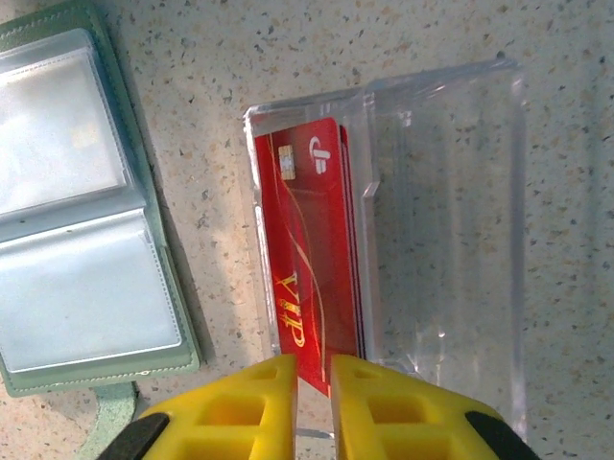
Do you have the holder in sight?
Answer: yes
